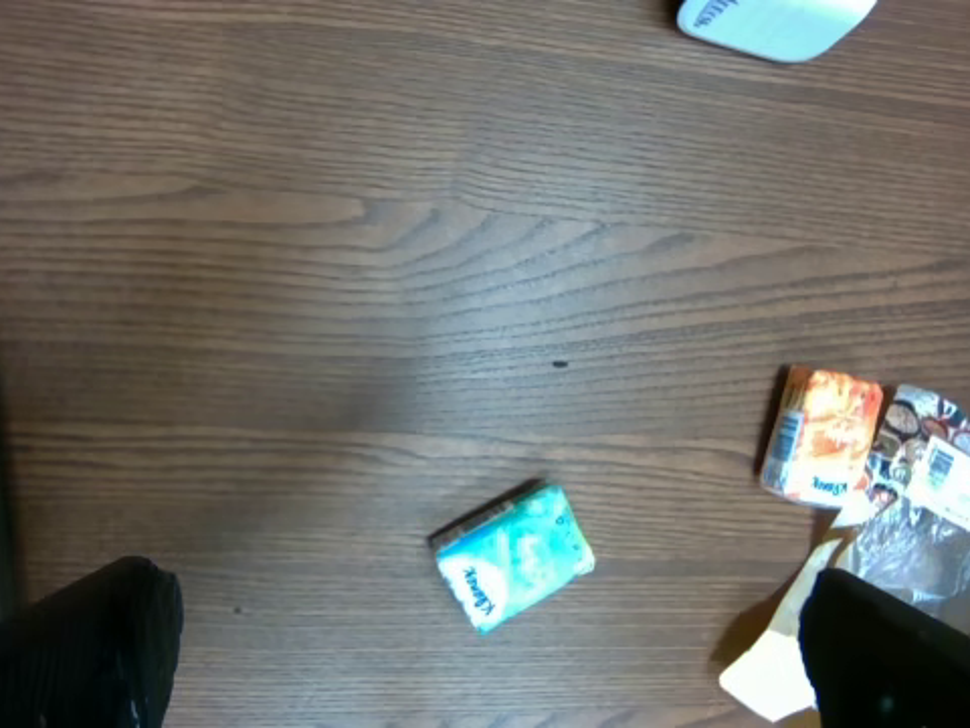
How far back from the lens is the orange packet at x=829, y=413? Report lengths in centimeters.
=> The depth is 36.8 cm.
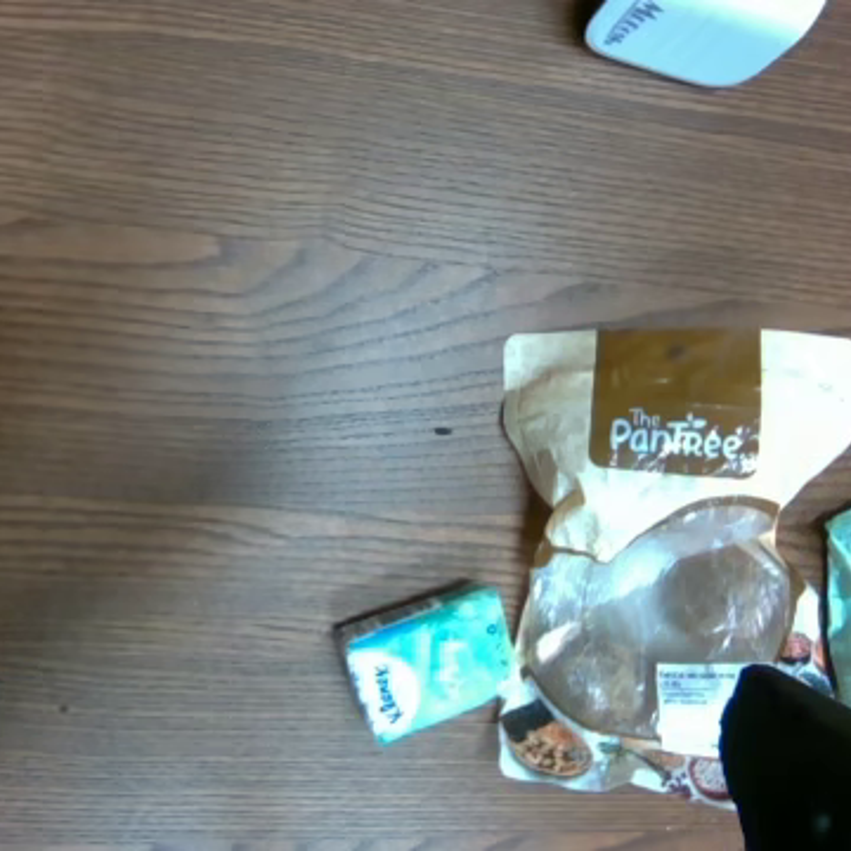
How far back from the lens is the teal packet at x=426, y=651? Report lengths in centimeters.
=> The depth is 34.8 cm.
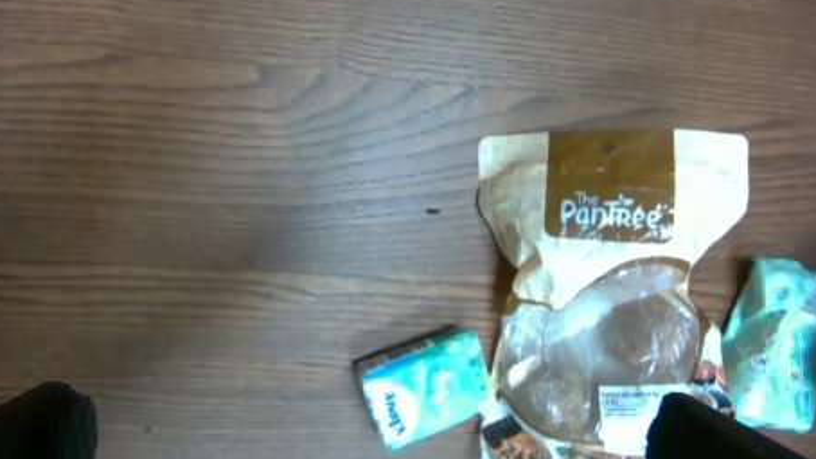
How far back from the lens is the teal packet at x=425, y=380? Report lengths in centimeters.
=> The depth is 34.7 cm.
